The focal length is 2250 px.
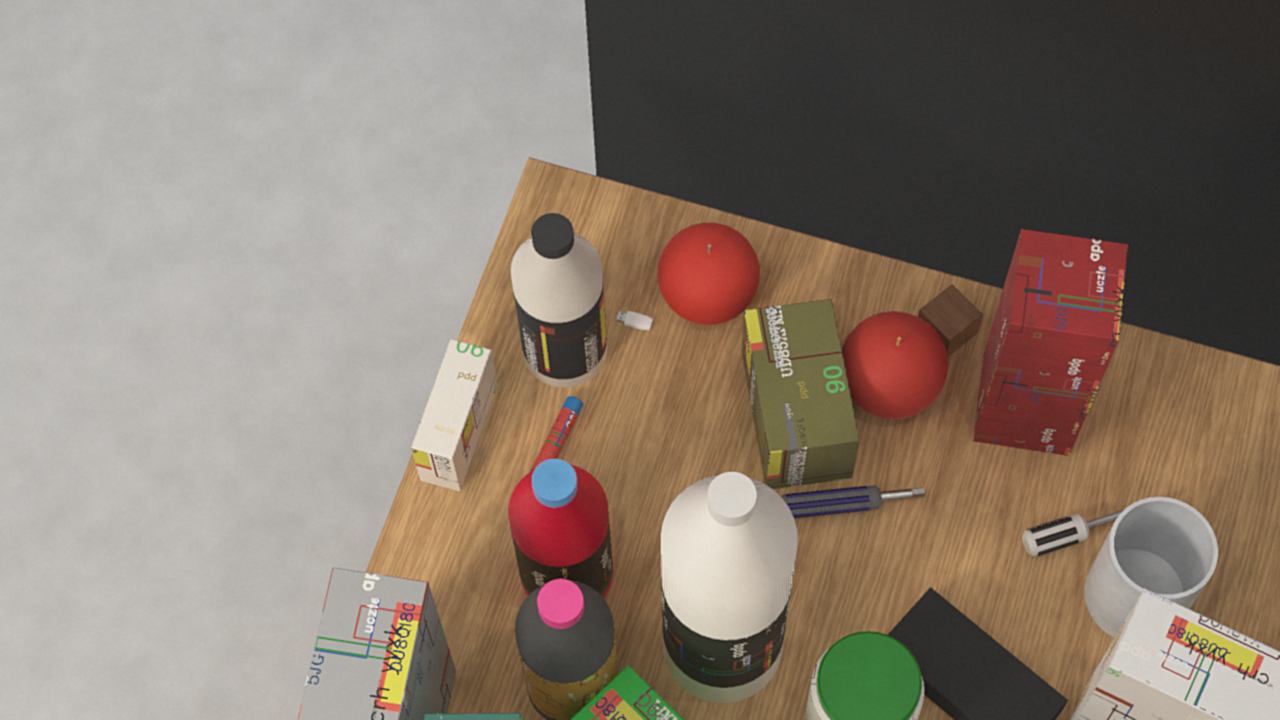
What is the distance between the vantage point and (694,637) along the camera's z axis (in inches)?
59.52

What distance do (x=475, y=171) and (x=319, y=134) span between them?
0.19 m

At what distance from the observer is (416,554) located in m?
1.69

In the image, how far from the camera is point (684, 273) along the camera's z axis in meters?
1.71

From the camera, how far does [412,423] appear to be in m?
2.43

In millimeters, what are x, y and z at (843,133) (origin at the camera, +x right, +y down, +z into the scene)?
(179, -200, 1979)

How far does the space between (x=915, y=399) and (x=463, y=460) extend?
0.34 metres

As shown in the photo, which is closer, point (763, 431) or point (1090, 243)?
point (1090, 243)

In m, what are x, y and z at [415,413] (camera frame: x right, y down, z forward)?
(-0.244, 0.058, 2.437)

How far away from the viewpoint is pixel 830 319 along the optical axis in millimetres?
1679

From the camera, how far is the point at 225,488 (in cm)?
240.4

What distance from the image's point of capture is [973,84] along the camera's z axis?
184.4 cm

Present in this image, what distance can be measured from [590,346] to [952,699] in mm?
374

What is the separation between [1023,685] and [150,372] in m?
1.20

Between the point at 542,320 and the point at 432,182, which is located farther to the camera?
the point at 432,182

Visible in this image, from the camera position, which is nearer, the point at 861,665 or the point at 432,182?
the point at 861,665

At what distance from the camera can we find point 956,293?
68.23 inches
